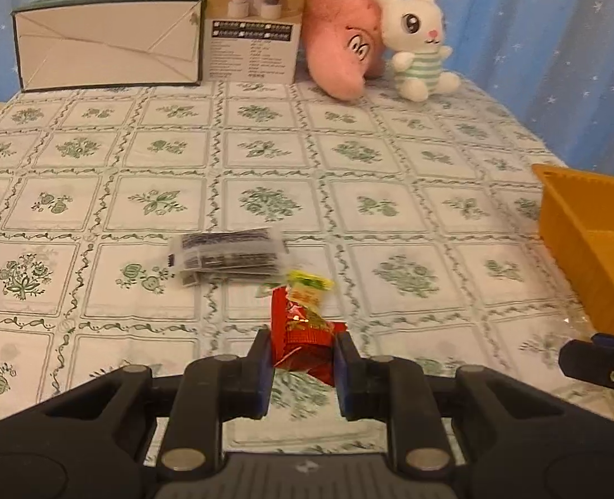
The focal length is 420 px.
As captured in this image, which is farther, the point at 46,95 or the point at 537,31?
the point at 537,31

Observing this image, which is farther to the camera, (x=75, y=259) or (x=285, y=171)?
(x=285, y=171)

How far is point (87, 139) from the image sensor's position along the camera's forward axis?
397 mm

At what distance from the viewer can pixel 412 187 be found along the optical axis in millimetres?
419

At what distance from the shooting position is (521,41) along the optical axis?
2.454ft

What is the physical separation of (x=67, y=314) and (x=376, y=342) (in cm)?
21.5

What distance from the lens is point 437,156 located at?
47.2cm

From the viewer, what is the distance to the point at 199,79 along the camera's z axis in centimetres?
52.9

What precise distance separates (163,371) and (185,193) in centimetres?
17.7

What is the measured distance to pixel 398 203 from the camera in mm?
396

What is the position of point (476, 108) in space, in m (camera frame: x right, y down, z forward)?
(0.281, -0.232, 0.623)

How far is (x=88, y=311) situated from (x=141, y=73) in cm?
37.5

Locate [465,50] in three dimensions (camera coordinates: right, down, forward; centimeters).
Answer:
(34.2, -42.8, 78.4)

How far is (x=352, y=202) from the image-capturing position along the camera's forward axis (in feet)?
1.27

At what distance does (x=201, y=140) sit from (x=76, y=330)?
0.817ft

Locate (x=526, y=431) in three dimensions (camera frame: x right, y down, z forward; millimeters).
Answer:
(40, 33, 64)

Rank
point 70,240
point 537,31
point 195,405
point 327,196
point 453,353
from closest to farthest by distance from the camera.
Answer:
point 195,405 → point 453,353 → point 70,240 → point 327,196 → point 537,31

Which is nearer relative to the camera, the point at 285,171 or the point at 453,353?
the point at 453,353

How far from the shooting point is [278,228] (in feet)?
1.15

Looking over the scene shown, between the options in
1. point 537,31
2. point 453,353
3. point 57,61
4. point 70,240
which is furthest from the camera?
point 537,31

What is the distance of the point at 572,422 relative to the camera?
0.206 feet

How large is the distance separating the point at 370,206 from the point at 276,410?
218 mm

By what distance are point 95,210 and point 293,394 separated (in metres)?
0.23
